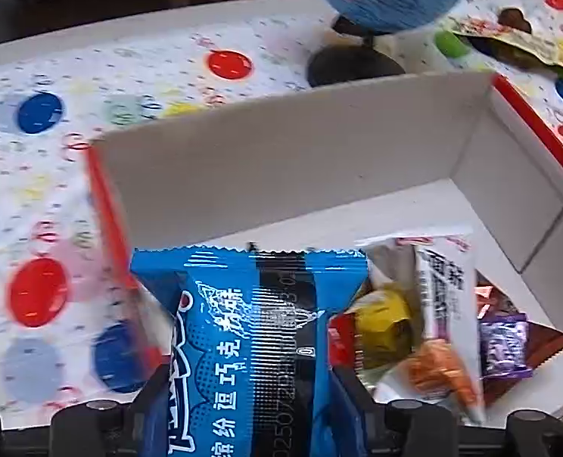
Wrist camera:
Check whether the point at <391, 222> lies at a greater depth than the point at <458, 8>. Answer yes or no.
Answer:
No
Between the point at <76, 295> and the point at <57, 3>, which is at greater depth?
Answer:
The point at <57, 3>
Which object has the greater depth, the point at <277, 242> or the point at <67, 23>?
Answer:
The point at <67, 23>
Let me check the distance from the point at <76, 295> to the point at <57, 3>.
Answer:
1900 mm
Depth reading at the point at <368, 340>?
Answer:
297 mm
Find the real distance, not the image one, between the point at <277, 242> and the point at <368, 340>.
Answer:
114 mm
